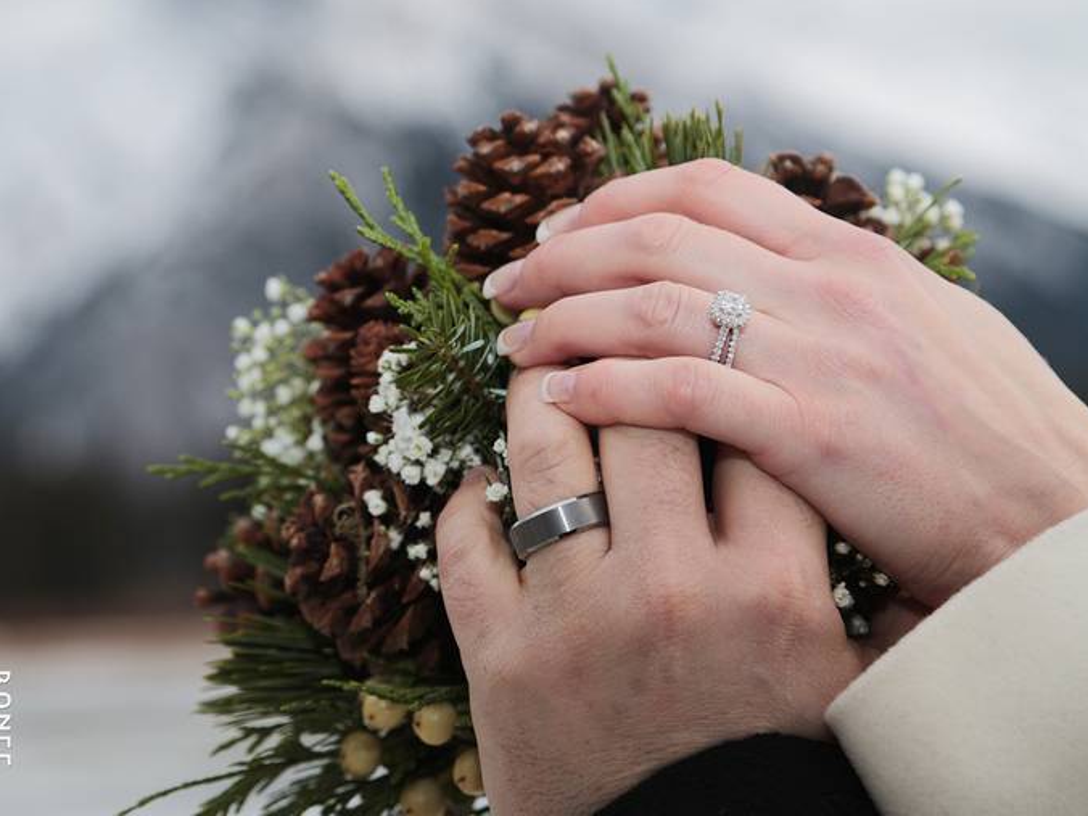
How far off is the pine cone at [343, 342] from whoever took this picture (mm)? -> ~329 mm
